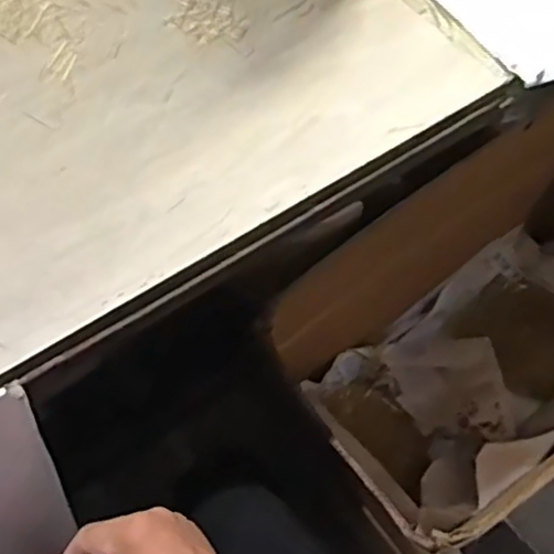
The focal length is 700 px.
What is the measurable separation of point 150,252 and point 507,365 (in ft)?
2.634

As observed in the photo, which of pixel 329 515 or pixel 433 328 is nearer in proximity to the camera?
pixel 329 515

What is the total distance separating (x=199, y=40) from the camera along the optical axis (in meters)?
0.593

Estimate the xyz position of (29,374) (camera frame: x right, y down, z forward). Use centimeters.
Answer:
(-17.0, 6.8, 47.2)

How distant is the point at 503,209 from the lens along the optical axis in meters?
1.057

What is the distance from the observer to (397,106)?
554 mm

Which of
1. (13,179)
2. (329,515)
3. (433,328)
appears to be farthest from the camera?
(433,328)

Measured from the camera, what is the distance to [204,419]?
1.101 meters

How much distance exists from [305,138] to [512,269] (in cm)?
83.3

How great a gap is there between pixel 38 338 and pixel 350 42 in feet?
1.132

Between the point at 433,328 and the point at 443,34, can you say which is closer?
the point at 443,34

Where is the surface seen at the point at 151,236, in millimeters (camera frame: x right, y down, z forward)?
(-90, -28, 503)

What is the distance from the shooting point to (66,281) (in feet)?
1.612

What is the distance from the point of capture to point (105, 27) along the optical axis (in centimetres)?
60.3

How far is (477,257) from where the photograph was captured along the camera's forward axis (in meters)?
1.186

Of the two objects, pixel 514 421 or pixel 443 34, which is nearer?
pixel 443 34

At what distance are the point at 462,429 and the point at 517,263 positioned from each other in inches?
14.07

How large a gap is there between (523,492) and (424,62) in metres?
0.414

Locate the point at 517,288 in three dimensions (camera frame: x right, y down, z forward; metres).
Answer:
(0.429, 0.023, 1.253)

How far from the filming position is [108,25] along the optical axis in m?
0.604

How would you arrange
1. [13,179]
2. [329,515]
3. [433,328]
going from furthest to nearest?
[433,328]
[329,515]
[13,179]

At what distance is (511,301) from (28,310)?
970mm

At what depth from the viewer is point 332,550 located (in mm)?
1001
